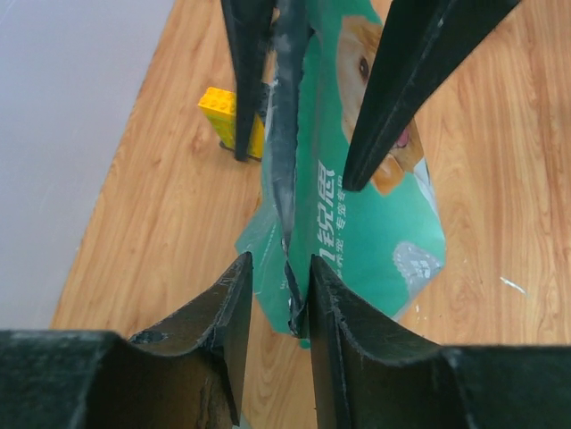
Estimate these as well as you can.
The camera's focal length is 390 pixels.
From where the camera stands, is pixel 533,30 or pixel 170,69 closer? Pixel 533,30.
What distance separates pixel 71,230 from the camera? 57.1 centimeters.
Report the point-to-point distance between pixel 493,178 and pixel 481,101. 12.0 centimeters.
Along the viewing direction, how far away is pixel 493,178? 47.8 centimeters.
Which of pixel 208,96 or pixel 221,146 is the shorter distance from the camera? Pixel 208,96.
I'd like the distance from the camera to pixel 481,101. 52.7 centimeters.
